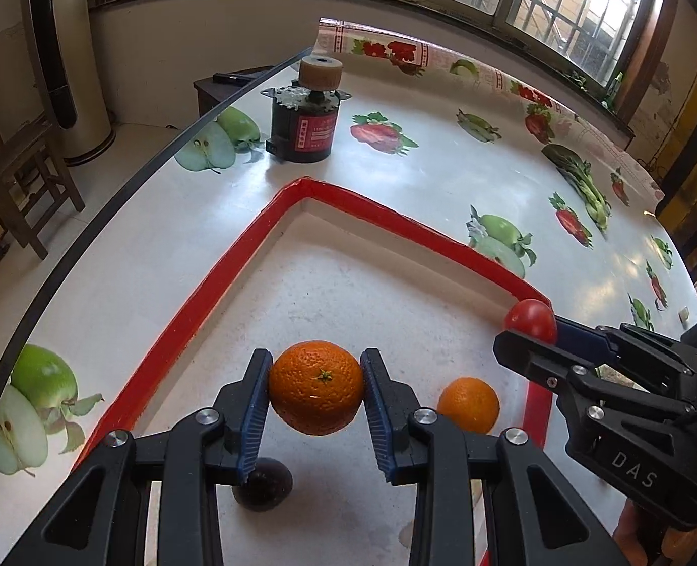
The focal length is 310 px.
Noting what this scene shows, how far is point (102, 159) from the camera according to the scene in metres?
1.216

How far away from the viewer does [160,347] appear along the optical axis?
0.122m

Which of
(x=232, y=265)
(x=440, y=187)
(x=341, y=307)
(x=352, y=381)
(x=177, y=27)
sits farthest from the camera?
(x=177, y=27)

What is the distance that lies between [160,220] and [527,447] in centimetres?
22.5

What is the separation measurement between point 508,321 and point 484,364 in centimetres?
5.4

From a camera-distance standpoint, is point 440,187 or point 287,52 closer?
point 440,187

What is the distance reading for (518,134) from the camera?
43.1cm

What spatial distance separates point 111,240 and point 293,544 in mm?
203

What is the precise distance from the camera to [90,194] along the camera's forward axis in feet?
3.540

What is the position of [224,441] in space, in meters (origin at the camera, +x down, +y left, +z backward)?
(0.043, 0.032, -0.071)

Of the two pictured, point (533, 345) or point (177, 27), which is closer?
point (533, 345)

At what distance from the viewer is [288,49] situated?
1.018 m

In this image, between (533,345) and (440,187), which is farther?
(440,187)

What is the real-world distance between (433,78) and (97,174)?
1.640 m

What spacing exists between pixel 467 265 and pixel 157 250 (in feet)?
0.678

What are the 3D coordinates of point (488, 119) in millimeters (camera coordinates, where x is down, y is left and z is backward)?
(-266, -240, -426)

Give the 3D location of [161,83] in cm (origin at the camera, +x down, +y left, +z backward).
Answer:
(-106.9, 95.9, -116.8)

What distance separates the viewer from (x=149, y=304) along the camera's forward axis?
156mm

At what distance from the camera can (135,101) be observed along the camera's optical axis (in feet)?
4.119

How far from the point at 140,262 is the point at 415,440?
0.179m

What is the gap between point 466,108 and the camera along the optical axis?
0.425 meters

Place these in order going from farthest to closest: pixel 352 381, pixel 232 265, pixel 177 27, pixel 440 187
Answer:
pixel 177 27 > pixel 440 187 > pixel 232 265 > pixel 352 381

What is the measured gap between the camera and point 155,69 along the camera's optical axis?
3.574ft
